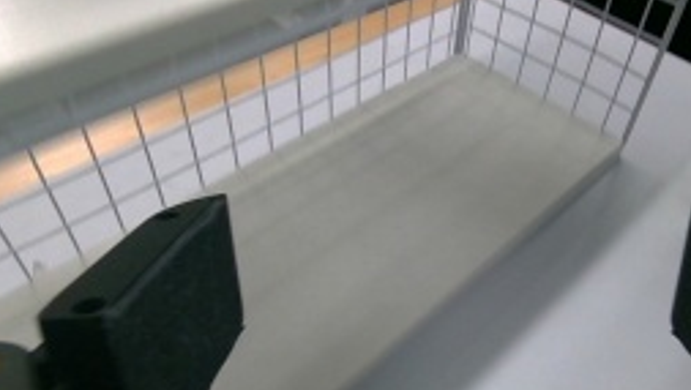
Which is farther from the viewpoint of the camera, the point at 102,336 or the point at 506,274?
the point at 506,274

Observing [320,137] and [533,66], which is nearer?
[320,137]

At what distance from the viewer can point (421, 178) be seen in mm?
370

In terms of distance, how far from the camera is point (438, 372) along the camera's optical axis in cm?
28.6

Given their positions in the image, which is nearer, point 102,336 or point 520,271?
point 102,336

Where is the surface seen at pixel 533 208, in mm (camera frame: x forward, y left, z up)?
(352, -115, -8)

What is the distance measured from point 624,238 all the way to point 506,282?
90 millimetres

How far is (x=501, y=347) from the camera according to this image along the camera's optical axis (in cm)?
29.6

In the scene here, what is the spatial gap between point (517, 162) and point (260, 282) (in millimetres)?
185

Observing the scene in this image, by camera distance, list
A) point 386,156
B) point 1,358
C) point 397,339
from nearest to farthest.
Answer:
point 1,358
point 397,339
point 386,156

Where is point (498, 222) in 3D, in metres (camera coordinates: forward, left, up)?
(0.342, -0.091, -0.016)

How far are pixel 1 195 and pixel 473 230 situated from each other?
0.910ft

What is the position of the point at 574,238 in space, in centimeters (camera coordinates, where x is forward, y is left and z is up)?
(35.3, -14.2, -2.7)

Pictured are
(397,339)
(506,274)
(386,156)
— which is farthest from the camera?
(386,156)

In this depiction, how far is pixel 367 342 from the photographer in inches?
11.12

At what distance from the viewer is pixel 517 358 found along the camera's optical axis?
0.957ft

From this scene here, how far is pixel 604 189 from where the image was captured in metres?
0.387

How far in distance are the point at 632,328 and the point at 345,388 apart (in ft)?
0.532

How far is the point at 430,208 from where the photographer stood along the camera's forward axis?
35.1 cm

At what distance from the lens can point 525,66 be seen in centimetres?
48.0

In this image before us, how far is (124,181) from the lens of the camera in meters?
0.378

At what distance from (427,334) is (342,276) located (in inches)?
2.11

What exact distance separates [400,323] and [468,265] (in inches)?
2.15
